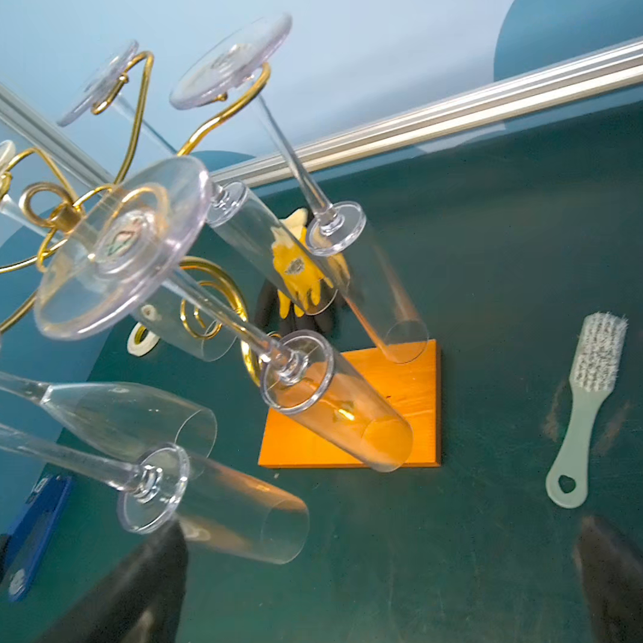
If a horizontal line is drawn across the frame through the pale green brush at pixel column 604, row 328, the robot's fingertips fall below it.
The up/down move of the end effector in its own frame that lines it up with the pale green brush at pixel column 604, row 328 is 9.8 cm down.
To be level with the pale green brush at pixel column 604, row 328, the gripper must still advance 25.9 cm.
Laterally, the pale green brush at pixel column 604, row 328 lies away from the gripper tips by 21.6 cm right.
